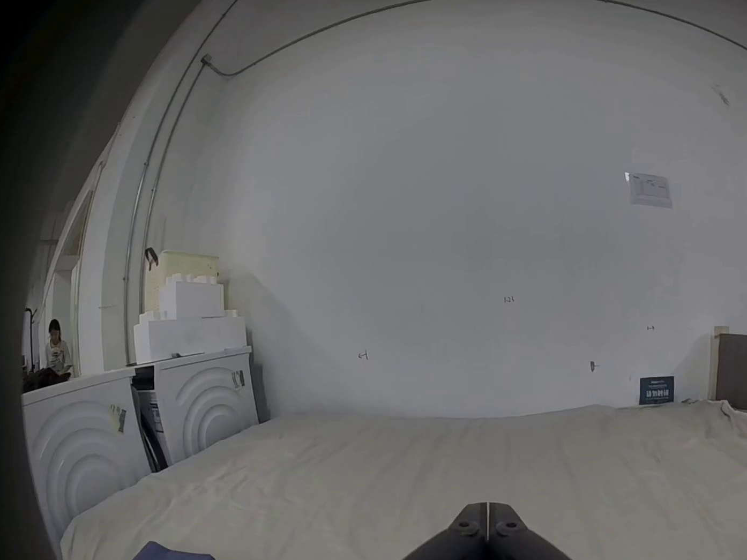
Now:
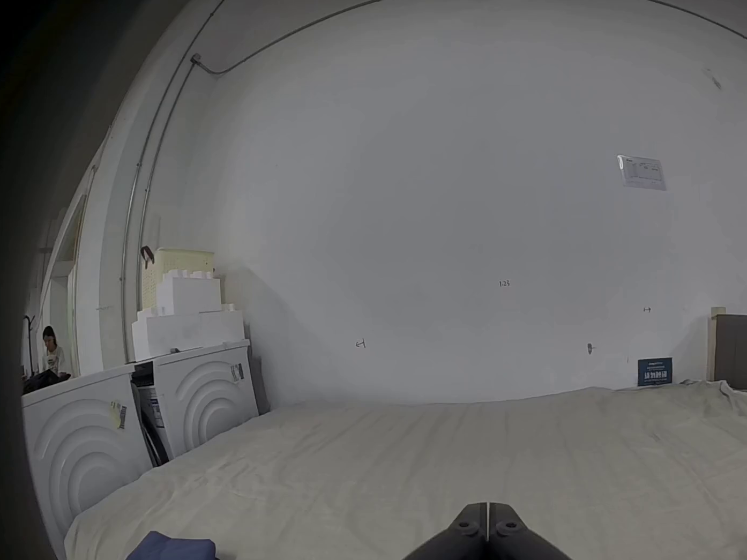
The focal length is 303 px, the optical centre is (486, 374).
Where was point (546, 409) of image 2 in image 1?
[548, 427]
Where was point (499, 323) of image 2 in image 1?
[502, 339]
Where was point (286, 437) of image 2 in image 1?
[286, 447]
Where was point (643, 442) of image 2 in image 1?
[644, 464]
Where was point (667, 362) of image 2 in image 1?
[669, 381]
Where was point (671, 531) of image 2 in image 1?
[669, 556]
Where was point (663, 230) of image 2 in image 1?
[667, 248]
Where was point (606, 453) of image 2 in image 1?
[607, 475]
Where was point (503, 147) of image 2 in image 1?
[510, 162]
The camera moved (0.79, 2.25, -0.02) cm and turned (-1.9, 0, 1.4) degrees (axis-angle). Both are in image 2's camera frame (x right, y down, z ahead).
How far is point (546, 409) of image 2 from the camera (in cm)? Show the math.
Match in image 1: (548, 427)
Lens distortion: small
Corrected for the turn = (548, 427) rotated by (1.9, 0, -1.4) degrees = (549, 415)
Shift in y = 415 - 409 = 6 px, too small to triangulate
Estimated depth ~ 99.8 cm
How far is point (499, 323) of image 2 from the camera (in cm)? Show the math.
Match in image 1: (502, 339)
Lens distortion: small
Corrected for the turn = (502, 339) rotated by (1.9, 0, -1.4) degrees = (501, 328)
Shift in y = 328 - 323 = 5 px, too small to triangulate
Estimated depth ~ 121.4 cm
